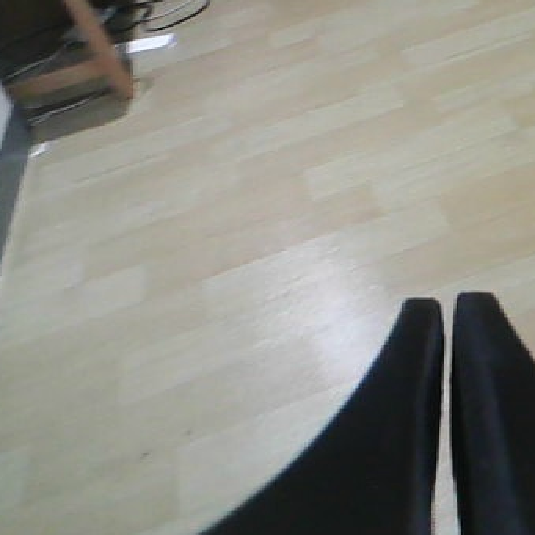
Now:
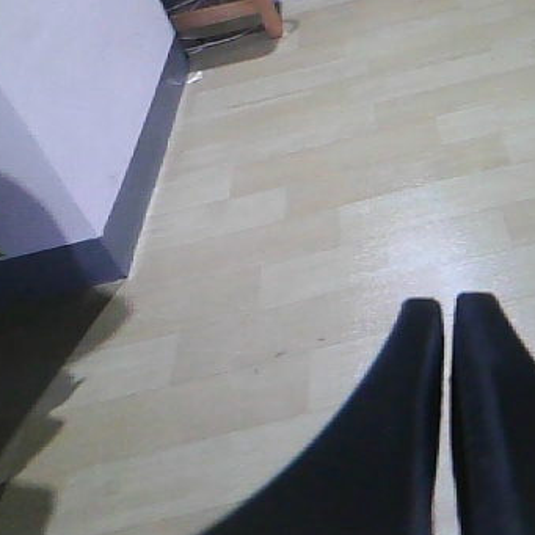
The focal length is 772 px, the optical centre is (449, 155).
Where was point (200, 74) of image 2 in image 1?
[44, 146]
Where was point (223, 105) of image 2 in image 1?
[71, 179]
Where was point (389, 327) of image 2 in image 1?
[265, 409]
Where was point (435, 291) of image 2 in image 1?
[311, 360]
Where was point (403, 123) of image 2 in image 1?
[270, 180]
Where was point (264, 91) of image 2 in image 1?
[117, 159]
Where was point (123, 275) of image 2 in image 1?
out of view
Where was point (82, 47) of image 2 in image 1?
out of view
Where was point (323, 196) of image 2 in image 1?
[187, 270]
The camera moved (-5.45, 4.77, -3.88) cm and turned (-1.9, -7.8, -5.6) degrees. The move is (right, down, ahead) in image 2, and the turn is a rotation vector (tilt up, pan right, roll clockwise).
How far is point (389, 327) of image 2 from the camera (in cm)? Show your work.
In image 1: (265, 409)
Lens distortion: small
With the camera's turn undone = (265, 409) rotated by (1.9, 7.8, 5.6) degrees = (353, 362)
Shift in x = 353 − 389 = -36 px
Pixels from centre = 353 − 449 = -96 px
Depth = (focal length × move right − pixels from centre × move ahead) ÷ shift = (772 × (-5.45) − (-96) × (-3.88)) ÷ (-36) = (-4207.4 − 372.48) ÷ (-36) = -4579.88 ÷ (-36) = 127.2 cm
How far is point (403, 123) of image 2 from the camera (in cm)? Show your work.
In image 1: (270, 180)
Lens distortion: small
With the camera's turn undone = (270, 180) rotated by (1.9, 7.8, 5.6) degrees = (378, 142)
Shift in x = 378 − 403 = -25 px
Pixels from centre = 378 − 449 = -71 px
Depth = (focal length × move right − pixels from centre × move ahead) ÷ shift = (772 × (-5.45) − (-71) × (-3.88)) ÷ (-25) = (-4207.4 − 275.48) ÷ (-25) = -4482.88 ÷ (-25) = 179.3 cm
